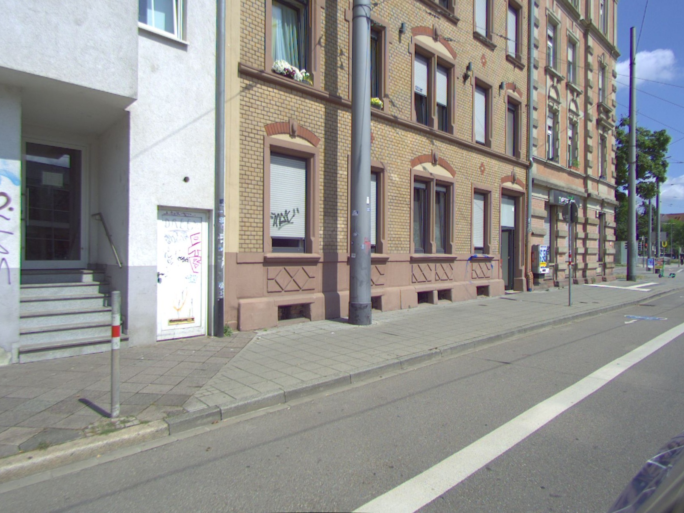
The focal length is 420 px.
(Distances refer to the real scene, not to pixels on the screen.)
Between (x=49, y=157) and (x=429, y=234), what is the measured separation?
9689 millimetres

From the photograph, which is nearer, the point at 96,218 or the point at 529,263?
the point at 96,218

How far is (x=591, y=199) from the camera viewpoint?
20.2m

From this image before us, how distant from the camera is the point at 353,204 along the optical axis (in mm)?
8482

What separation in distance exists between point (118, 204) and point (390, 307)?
630 centimetres

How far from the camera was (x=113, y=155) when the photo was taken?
681cm

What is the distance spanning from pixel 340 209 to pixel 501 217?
292 inches

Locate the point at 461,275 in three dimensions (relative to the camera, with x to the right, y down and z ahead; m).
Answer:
(3.52, 0.55, 12.72)

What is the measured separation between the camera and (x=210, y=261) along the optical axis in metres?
7.23

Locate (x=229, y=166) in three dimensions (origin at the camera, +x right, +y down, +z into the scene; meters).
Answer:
(-1.97, -1.52, 7.34)

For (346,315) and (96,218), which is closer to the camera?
(96,218)

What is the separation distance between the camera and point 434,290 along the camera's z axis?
11.7 metres

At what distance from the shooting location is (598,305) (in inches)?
494

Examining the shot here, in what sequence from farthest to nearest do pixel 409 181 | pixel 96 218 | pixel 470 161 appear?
pixel 470 161 > pixel 409 181 > pixel 96 218

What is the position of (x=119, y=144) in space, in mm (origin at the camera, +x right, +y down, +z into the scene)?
(-3542, -1711, 6552)

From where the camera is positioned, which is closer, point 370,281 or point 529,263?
point 370,281

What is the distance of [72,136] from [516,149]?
13867 mm

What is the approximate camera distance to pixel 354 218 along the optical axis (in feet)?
27.7

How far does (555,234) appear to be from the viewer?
1807 centimetres

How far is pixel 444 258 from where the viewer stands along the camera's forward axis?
12034 mm

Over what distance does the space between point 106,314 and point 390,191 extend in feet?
21.9

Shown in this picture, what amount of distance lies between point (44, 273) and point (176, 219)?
2172 millimetres

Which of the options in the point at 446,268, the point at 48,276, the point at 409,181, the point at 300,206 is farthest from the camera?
the point at 446,268
